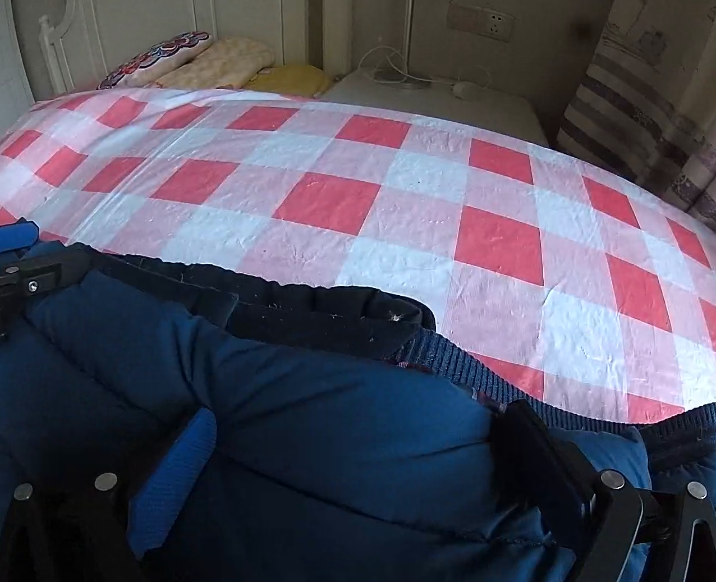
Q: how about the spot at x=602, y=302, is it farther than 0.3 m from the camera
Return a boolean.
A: False
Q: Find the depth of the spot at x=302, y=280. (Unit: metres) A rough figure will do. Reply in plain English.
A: 0.18 m, roughly.
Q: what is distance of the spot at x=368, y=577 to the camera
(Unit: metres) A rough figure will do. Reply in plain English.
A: It's about 0.07 m away.
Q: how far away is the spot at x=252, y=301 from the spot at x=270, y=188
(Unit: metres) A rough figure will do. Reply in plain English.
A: Roughly 0.11 m in a straight line.
